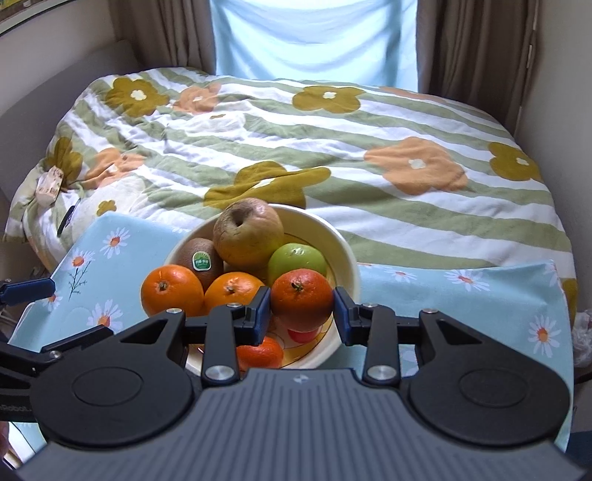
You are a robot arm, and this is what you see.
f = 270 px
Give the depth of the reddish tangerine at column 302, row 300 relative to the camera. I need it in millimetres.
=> 123 mm.
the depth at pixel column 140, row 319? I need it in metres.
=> 0.257 m.
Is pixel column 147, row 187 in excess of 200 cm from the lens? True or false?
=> False.
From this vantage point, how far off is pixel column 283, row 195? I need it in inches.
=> 24.0 in.
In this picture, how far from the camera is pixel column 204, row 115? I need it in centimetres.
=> 96.8 cm.
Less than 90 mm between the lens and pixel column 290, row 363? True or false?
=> False.
